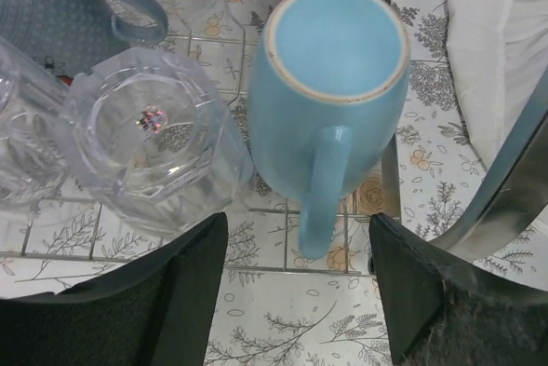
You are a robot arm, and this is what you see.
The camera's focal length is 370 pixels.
quick depth q: does the grey-blue cup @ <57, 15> need to go farther from the cam or closer to the cam to get to the white cloth @ <515, 0>? Farther.
To bring the grey-blue cup to the blue mug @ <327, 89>, is the motion to the right or to the left in the image? Right.
To sit in the horizontal centre of the image, should the white cloth @ <515, 0> move right or left? Left.
From the camera's point of view, does the white cloth @ <515, 0> need to move closer or farther to get to the blue mug? Closer.
Relative to where the grey-blue cup is in the frame, is the blue mug up or down? Down.
To put the white cloth @ <515, 0> at the blue mug, which way in the frame must it move? Answer with up or down. Down.
